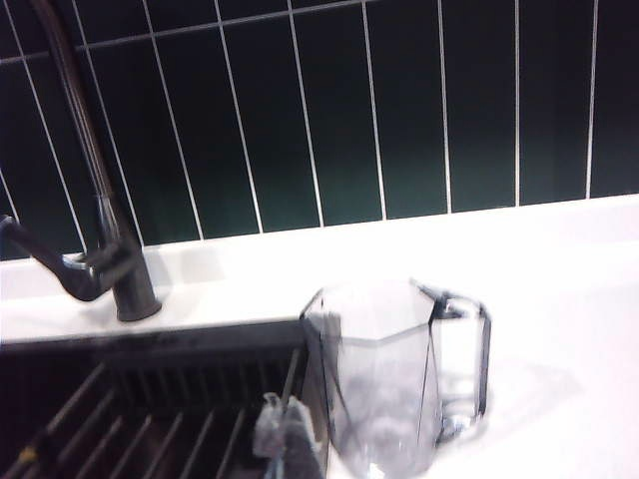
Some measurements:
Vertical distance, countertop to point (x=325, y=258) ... 21 millimeters.
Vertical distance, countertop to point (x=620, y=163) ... 94 millimeters.
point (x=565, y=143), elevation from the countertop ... 124 millimeters.
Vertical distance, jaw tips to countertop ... 166 millimeters.
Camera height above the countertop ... 232 millimeters.
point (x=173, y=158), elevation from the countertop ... 163 millimeters.
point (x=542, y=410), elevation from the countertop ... 0 millimeters.
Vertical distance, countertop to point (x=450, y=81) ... 207 millimeters.
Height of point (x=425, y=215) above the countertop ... 57 millimeters.
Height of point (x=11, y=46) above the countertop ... 312 millimeters.
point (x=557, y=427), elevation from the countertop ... 0 millimeters.
